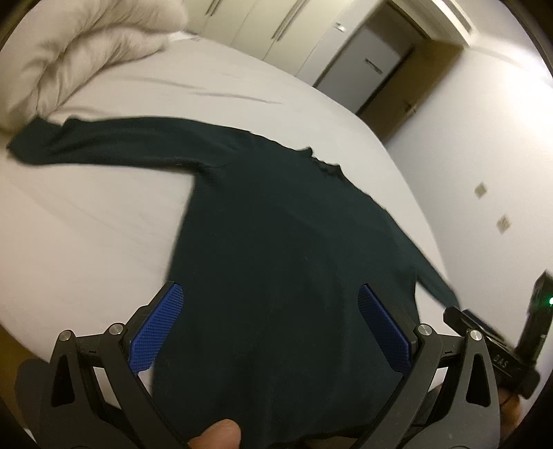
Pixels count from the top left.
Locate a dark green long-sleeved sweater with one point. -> column 283, row 242
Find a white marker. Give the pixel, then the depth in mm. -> I can't find the white marker in this picture.
